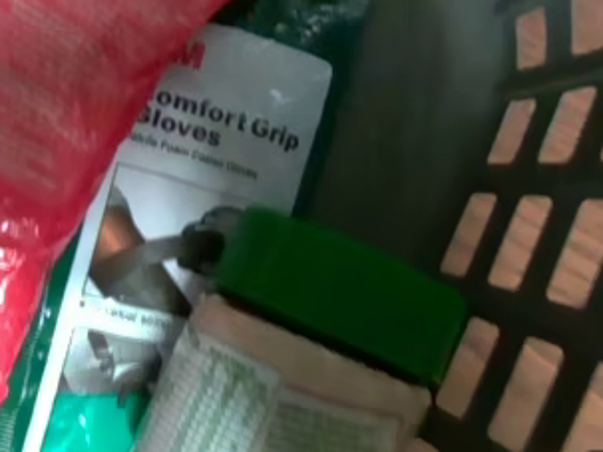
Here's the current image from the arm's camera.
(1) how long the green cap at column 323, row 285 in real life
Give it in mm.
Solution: 64 mm
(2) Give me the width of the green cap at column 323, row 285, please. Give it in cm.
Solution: 2.5 cm
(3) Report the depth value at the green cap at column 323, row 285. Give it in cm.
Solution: 15.1 cm
